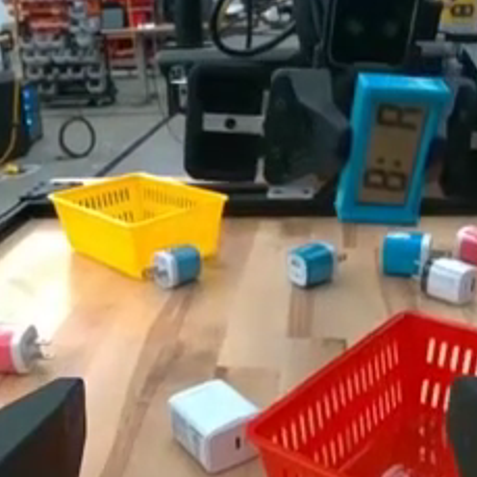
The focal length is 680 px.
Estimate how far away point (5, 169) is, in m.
4.41
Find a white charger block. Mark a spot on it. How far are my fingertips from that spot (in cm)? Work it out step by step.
Where the fingertips would meet: pixel (272, 400), depth ≈ 11.0 cm
White charger block: pixel (211, 409), depth ≈ 36.4 cm
Ahead = object depth − fingertip depth = 36.4 − 11.0 = 25.4 cm
Right of the fingertips ≈ -0.9 cm
Down from the fingertips ≈ 4.9 cm
Straight-line distance = √(ahead² + right² + down²) = √(25.4² + (-0.9)² + 4.9²) = 25.9 cm
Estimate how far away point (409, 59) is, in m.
0.36
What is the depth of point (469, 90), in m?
0.33
